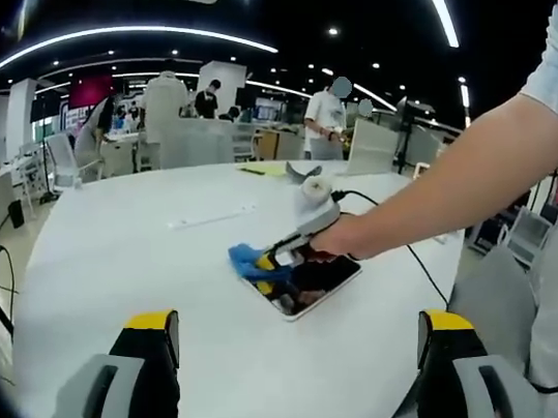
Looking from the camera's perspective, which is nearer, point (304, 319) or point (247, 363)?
point (247, 363)

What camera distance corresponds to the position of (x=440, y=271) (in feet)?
1.520

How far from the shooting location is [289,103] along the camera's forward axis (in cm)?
574.2

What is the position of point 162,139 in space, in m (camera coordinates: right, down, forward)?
(-0.615, -0.368, 0.994)

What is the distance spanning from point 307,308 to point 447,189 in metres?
0.276

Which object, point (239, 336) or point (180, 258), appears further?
point (180, 258)

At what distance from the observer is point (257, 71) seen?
539.9 cm

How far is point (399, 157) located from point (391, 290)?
2.173 metres

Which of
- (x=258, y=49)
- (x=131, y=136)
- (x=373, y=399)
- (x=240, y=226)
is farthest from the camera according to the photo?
(x=258, y=49)

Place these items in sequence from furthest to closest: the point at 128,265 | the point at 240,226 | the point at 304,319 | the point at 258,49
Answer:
the point at 258,49, the point at 240,226, the point at 128,265, the point at 304,319

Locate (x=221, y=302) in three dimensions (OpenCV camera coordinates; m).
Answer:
(-0.097, 0.152, 0.330)

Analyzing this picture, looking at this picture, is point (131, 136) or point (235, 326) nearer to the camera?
point (235, 326)

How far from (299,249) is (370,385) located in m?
0.240

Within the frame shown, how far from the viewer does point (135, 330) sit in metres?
0.076

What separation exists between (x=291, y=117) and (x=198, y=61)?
3173 millimetres

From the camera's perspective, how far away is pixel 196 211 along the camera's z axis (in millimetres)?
620

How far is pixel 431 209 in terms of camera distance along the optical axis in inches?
8.33

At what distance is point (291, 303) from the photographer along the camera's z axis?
1.121 feet

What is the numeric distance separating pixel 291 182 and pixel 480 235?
324.3cm

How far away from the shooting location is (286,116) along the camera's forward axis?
5831 millimetres

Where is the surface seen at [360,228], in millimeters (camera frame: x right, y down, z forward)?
(113, 26, 291)

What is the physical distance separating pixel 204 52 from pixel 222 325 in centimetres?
617.1

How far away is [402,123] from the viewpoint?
1990 millimetres
